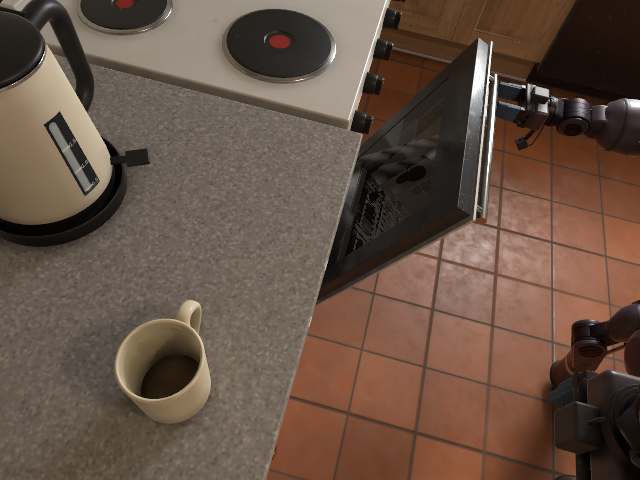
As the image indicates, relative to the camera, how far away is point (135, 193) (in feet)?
2.167

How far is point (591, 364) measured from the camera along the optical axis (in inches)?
52.50

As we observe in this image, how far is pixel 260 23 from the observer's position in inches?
33.96

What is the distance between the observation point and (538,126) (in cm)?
114.9

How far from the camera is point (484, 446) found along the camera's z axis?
1.414m

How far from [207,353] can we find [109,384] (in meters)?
0.105

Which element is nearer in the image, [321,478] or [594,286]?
[321,478]

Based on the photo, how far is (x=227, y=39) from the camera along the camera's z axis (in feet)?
2.726

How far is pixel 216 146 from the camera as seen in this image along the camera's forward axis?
28.25 inches

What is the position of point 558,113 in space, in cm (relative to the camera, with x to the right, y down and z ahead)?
(54.8, -29.0, 113.6)

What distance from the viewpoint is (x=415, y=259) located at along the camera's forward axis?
1.725 metres

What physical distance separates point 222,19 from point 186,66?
13.8cm

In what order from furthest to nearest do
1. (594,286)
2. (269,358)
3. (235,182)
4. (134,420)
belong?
(594,286) → (235,182) → (269,358) → (134,420)

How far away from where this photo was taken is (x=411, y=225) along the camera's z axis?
1.010 meters

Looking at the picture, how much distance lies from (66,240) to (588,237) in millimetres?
1812

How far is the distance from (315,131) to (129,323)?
384 millimetres

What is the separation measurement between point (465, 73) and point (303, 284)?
2.516ft

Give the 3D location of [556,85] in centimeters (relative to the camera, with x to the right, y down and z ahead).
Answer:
(109.2, -71.4, 228.5)

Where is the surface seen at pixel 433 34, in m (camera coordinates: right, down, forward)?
(0.494, -0.894, 2.152)

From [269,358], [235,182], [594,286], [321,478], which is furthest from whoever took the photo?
[594,286]

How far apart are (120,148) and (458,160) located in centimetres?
61.6

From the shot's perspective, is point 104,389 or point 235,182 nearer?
point 104,389

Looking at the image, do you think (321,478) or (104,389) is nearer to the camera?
(104,389)
